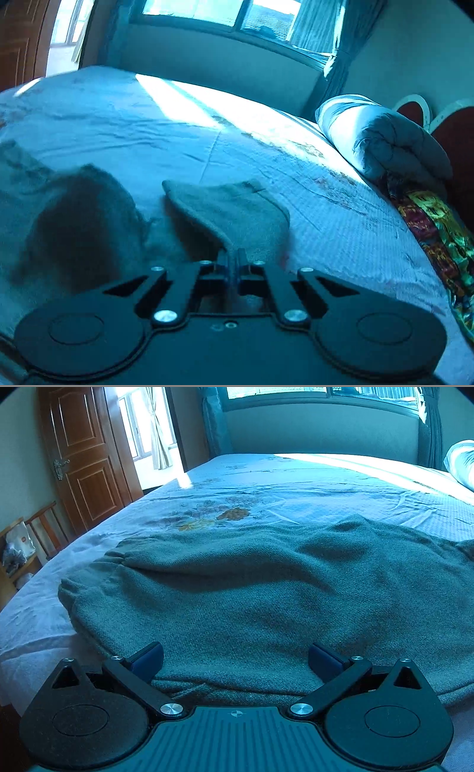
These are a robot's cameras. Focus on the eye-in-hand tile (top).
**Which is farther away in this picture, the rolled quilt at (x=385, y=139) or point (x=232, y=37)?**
point (x=232, y=37)

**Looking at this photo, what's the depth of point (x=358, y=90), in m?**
1.406 metres

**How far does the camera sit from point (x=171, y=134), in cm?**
42.4 centimetres

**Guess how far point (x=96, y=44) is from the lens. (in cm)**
121.0 centimetres

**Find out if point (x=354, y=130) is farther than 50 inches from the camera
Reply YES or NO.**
NO

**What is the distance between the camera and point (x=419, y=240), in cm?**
41.1 centimetres

